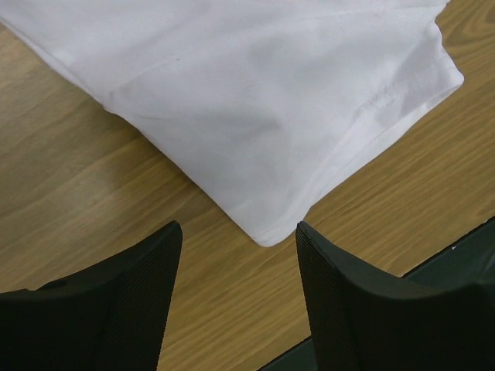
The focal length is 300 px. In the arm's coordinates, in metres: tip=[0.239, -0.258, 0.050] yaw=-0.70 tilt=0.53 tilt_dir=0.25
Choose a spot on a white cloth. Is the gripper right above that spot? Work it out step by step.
White cloth: pixel (271, 98)
Spot straight below the gripper: (220, 197)
Gap right in the image ≈ 0.028 m
Gap up in the image ≈ 0.055 m
Image right, in the arm's axes = (cos(yaw), sin(yaw)) = (cos(-0.70), sin(-0.70)) = (0.765, -0.644)
Image up, in the arm's axes = (-sin(yaw), cos(yaw)) = (0.644, 0.765)
Move = gap right · image right + gap up · image up = 0.028 · (0.765, -0.644) + 0.055 · (0.644, 0.765) = (0.057, 0.024) m
Target = tip + move = (0.239, -0.258) + (0.057, 0.024) = (0.296, -0.234) m
Length of the move = √(0.057² + 0.024²) = 0.062 m
Lined up (within 0.02 m)? 0.062 ≥ 0.02, so no
